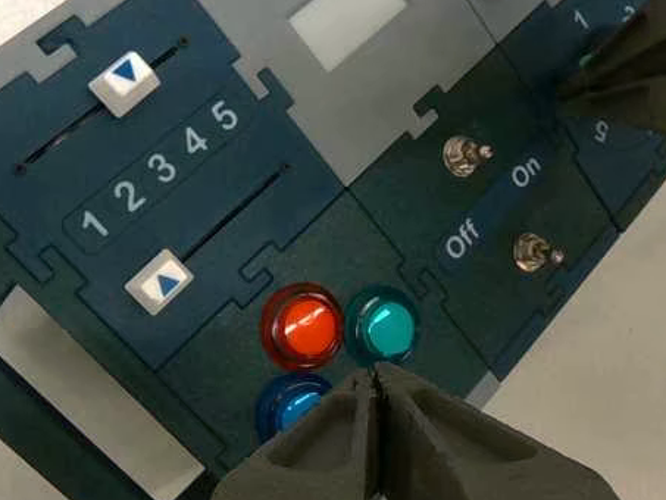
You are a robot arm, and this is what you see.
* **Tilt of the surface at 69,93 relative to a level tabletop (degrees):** 1
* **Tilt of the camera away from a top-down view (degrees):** 24
